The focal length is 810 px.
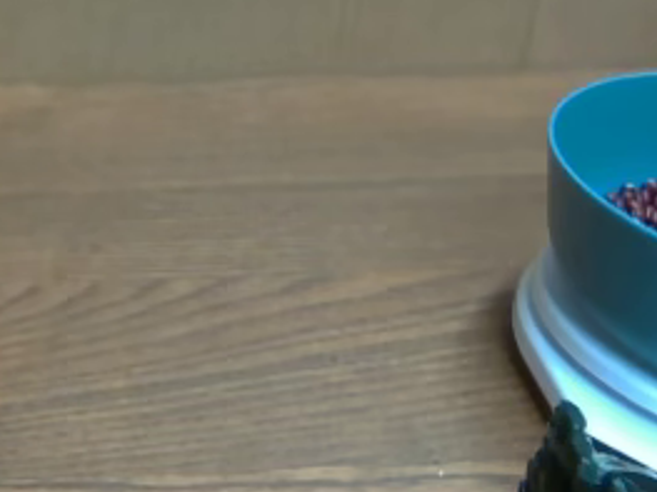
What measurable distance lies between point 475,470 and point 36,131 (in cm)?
34.2

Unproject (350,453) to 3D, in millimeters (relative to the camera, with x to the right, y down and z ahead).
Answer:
(7, 77, 319)

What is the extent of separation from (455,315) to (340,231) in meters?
0.08

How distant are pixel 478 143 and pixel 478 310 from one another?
6.89 inches

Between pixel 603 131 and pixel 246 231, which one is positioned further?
pixel 246 231

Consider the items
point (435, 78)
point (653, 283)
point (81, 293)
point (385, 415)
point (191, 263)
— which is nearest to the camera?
point (653, 283)

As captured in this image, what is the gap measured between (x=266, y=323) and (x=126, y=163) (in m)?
0.17

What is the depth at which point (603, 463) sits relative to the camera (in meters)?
0.09

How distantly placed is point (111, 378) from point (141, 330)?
33 mm

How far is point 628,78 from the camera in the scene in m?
0.38

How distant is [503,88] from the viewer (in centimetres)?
62.4

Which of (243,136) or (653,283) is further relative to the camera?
(243,136)

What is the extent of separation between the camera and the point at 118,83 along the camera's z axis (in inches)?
22.90

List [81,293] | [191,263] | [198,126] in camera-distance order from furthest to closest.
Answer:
[198,126] > [191,263] > [81,293]

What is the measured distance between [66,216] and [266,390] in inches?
6.46

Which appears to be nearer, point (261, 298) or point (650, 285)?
point (650, 285)

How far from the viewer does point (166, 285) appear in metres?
0.39

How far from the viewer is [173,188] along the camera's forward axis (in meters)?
0.47

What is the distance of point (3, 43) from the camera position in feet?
1.81

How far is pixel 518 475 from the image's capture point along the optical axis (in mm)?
322

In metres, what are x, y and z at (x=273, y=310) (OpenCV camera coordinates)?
(-0.027, 0.030, 0.384)

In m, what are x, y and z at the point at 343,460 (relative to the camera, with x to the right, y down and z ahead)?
(0.004, 0.079, 0.315)

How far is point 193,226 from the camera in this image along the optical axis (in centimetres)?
43.5
